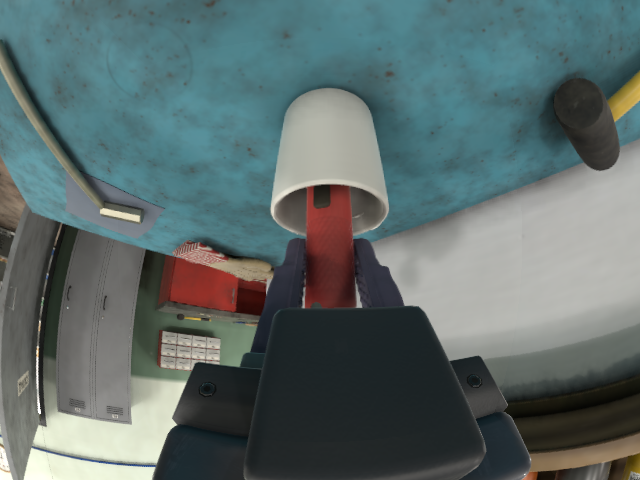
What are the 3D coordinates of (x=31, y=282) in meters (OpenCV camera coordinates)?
(-1.870, 0.275, 0.886)

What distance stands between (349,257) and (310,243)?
24mm

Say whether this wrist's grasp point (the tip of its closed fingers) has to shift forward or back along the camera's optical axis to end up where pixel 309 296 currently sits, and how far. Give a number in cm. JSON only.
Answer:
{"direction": "back", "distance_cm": 3.1}

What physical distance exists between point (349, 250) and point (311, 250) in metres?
0.02

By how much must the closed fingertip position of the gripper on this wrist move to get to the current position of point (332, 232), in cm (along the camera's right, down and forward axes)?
(0.1, -1.1, -2.0)

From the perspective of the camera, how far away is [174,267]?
1.63 metres

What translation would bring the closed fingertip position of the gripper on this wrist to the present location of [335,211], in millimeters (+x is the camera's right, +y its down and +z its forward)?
(3, -24, -14)

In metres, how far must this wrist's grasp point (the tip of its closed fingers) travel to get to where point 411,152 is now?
0.15

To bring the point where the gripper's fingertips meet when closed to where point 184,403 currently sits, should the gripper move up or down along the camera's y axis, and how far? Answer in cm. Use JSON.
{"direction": "down", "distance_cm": 3.2}

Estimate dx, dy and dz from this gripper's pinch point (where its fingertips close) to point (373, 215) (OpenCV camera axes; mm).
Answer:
(34, -25, 20)

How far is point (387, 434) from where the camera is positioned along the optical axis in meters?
0.03

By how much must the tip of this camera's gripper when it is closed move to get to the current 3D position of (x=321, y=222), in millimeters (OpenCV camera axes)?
(-5, -17, -17)

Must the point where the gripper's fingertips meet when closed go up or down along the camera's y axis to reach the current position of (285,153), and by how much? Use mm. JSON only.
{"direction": "up", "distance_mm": 63}

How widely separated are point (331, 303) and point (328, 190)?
69mm

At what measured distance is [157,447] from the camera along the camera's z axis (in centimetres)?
147.3

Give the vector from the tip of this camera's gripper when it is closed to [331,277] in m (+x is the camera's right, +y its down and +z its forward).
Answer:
(0.000, 0.014, -0.032)

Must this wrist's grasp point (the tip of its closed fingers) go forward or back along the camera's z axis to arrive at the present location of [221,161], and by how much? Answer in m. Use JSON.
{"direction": "forward", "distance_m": 0.089}

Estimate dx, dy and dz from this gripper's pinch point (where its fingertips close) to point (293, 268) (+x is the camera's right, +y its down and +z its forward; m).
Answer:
(-0.019, 0.008, -0.041)

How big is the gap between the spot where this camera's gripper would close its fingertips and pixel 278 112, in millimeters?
127

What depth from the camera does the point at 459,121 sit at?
0.20 meters
